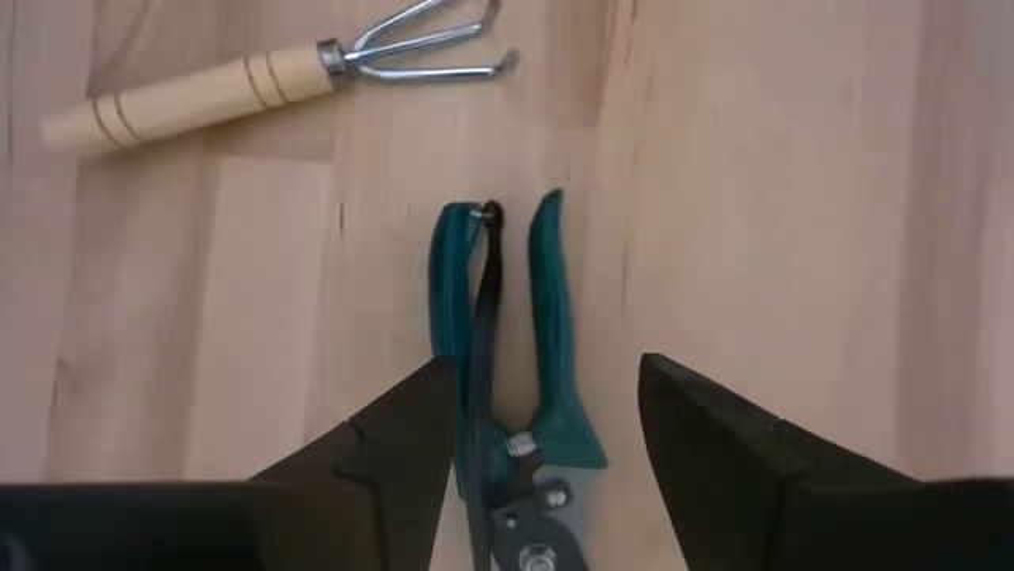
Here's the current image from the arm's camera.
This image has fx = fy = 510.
<question>How long does the wooden handle measure from end to end?
A. 4.6 centimetres B. 2.3 centimetres C. 9.1 centimetres</question>
<answer>C.</answer>
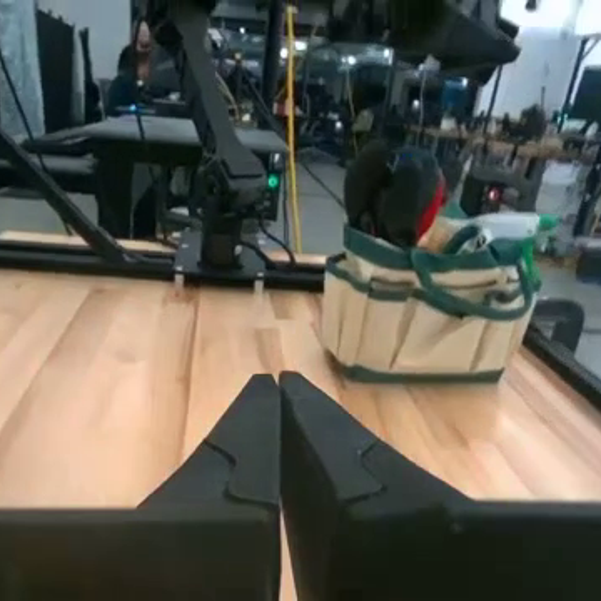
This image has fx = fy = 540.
<question>How long does the bag located at (426, 309) measure from end to end?
A. 19.3 centimetres B. 4.4 centimetres C. 11.8 centimetres D. 7.2 centimetres</question>
<answer>A.</answer>
